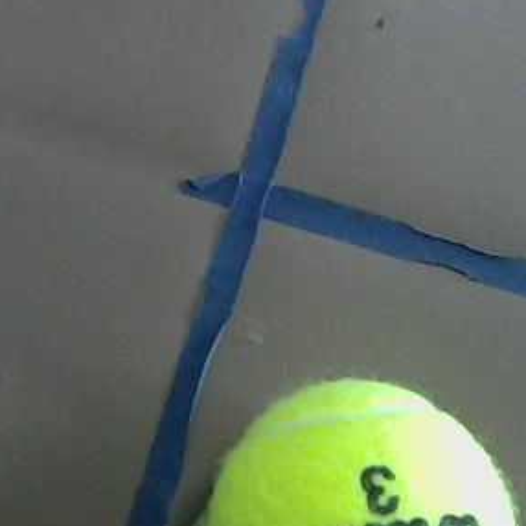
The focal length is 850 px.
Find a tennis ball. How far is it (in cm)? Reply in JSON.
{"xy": [361, 512], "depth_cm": 16.6}
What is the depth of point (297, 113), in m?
0.238
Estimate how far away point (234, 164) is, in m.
0.235
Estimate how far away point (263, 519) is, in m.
0.171
